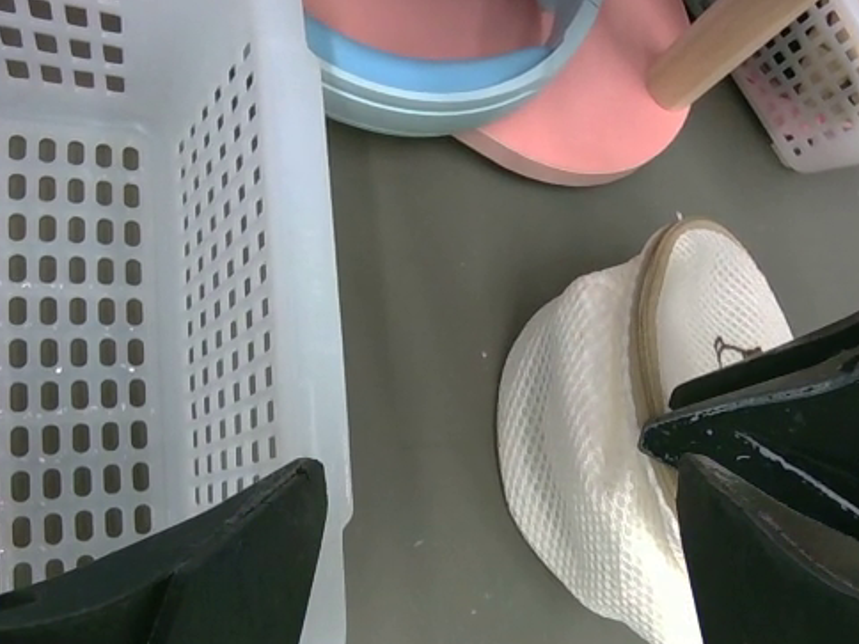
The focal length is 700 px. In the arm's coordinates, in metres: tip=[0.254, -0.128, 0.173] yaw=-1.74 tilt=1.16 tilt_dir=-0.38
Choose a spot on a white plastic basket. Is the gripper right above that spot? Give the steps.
White plastic basket: at (826, 86)
Going straight down, the gripper lands at: (337, 512)
Offset right in the image ≈ 0.241 m
Offset up in the image ≈ 0.235 m
Image right, in the arm's axes = (cos(yaw), sin(yaw)) = (cos(-1.74), sin(-1.74)) = (-0.168, -0.986)
Image up, in the arm's axes = (-sin(yaw), cos(yaw)) = (0.986, -0.168)
Move = offset right × image right + offset up × image up = 0.241 × (-0.168, -0.986) + 0.235 × (0.986, -0.168) = (0.191, -0.277) m
Target = tip + move = (0.254, -0.128) + (0.191, -0.277) = (0.445, -0.405) m
Distance to move = √(0.191² + (-0.277)²) = 0.336 m
Lined up (within 0.02 m)? 0.336 ≥ 0.02, so no
